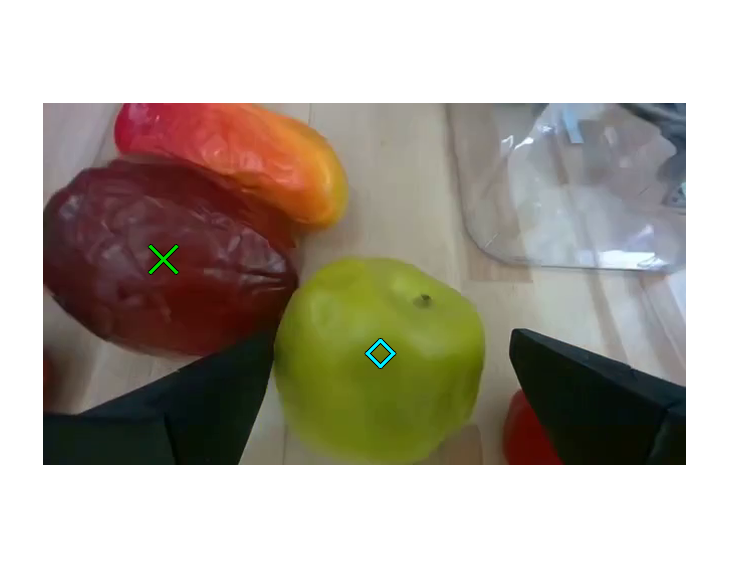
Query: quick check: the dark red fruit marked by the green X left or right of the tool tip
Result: Easy: left.
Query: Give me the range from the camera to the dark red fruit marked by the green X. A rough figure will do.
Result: That's 4 in.
